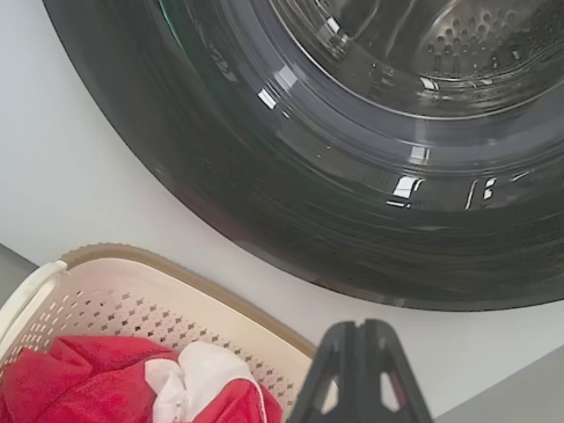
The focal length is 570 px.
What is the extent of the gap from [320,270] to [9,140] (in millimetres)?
272

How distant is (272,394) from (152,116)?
0.930 feet

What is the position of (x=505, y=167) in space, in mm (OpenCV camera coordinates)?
(164, -33, 401)

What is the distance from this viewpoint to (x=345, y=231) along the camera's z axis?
43.9 centimetres

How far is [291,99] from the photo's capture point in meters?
0.428

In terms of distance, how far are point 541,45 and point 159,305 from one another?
37.0cm

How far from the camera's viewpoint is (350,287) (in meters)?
0.447

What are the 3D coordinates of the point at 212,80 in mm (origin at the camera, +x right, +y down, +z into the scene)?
(-47, -90, 417)

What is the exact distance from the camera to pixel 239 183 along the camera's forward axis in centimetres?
44.5

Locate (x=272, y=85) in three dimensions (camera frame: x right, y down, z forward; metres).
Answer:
(-0.005, -0.090, 0.423)

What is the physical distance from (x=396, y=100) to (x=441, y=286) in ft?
0.477

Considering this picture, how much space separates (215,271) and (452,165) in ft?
0.750

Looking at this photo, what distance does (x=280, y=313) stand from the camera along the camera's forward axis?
0.519 m

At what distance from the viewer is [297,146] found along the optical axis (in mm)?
435

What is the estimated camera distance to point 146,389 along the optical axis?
47.5 centimetres

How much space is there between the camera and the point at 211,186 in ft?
1.465

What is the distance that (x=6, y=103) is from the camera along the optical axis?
0.471m

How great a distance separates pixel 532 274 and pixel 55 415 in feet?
1.253
